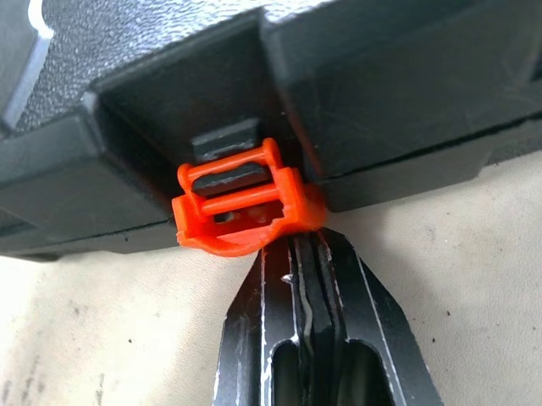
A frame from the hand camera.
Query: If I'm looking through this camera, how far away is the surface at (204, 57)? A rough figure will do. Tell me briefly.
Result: About 56 mm from the camera.
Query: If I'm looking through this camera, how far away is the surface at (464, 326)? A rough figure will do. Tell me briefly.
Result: About 75 mm from the camera.
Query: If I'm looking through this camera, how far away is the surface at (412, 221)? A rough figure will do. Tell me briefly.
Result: About 88 mm from the camera.
